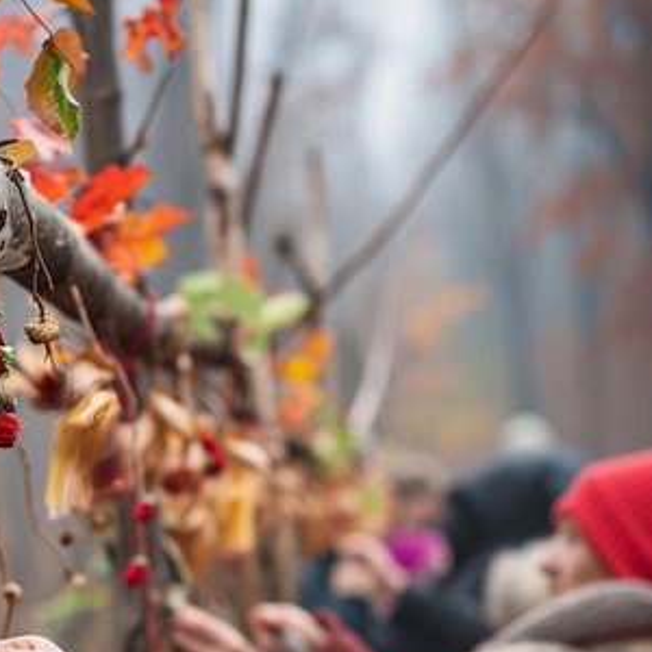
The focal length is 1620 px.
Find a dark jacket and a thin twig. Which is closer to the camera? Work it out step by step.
Dark jacket: pixel (461, 590), depth ~ 291.3 cm
Thin twig: pixel (437, 159), depth ~ 216.0 cm
Depths: 216.0 < 291.3
Answer: thin twig
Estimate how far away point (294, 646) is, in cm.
191.9
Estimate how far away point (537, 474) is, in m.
2.879
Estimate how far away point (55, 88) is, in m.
1.117
